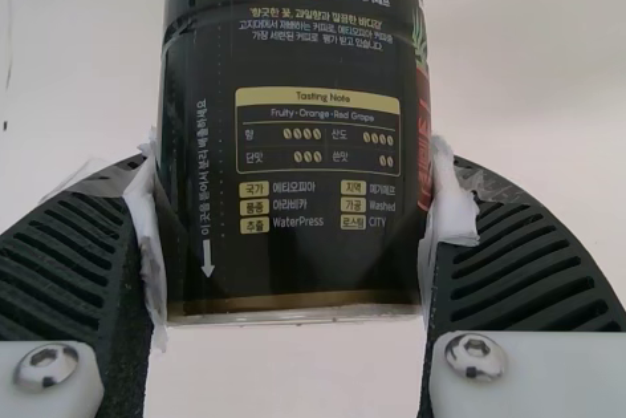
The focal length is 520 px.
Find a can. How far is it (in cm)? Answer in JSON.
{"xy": [295, 187], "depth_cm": 9.3}
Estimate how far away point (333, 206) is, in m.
0.09
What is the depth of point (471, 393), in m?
0.06
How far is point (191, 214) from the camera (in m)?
0.10
